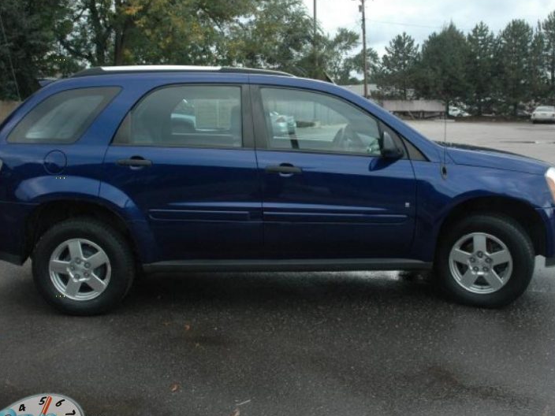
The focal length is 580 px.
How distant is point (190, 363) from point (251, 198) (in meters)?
1.26

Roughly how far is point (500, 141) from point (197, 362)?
2150 centimetres

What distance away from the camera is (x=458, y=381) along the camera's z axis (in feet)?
11.4

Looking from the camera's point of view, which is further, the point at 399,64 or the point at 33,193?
the point at 399,64

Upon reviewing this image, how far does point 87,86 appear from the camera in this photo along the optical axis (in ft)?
14.7

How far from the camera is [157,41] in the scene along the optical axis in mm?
18657

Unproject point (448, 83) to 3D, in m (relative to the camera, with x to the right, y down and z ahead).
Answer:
(16.64, -12.13, 56.21)

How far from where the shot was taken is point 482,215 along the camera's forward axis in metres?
4.49

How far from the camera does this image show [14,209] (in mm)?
4337

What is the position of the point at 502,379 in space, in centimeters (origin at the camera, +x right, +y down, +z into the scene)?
(133, 101, 349)

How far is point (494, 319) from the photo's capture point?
14.4 ft

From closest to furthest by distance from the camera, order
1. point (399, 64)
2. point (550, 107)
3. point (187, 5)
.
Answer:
point (187, 5) → point (550, 107) → point (399, 64)

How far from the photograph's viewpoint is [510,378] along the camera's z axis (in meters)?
3.50

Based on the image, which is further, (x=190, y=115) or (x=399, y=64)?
(x=399, y=64)

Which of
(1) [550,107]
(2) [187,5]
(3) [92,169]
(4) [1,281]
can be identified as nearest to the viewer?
(3) [92,169]

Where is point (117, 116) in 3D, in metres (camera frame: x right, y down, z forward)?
(-1.20, -0.69, 4.38)

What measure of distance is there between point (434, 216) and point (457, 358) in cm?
110

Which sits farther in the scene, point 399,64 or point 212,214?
point 399,64

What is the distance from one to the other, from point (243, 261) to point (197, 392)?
1.30m

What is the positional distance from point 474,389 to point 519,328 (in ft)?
3.49

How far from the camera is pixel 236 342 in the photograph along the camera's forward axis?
4.02 meters

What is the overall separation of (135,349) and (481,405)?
7.11 feet

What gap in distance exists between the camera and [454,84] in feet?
181
